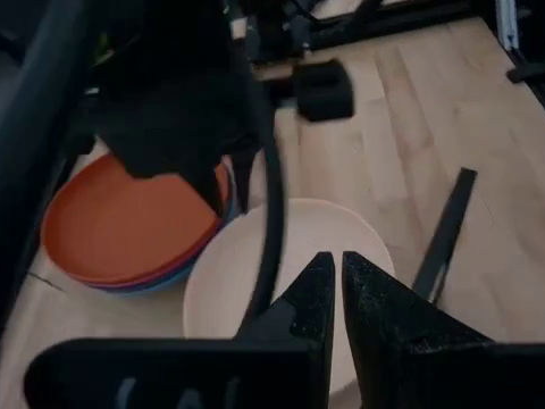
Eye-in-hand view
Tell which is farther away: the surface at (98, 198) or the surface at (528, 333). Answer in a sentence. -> The more distant is the surface at (98, 198).
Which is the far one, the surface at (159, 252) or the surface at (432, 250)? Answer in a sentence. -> That would be the surface at (159, 252).
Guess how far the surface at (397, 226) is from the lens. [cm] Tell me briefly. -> Somewhere near 41.3 centimetres.
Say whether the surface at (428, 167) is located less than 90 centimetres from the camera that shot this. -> yes
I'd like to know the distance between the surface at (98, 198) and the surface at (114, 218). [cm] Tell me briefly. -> Around 3.7 centimetres.
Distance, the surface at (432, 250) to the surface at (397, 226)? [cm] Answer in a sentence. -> It comes to 21.4 centimetres.
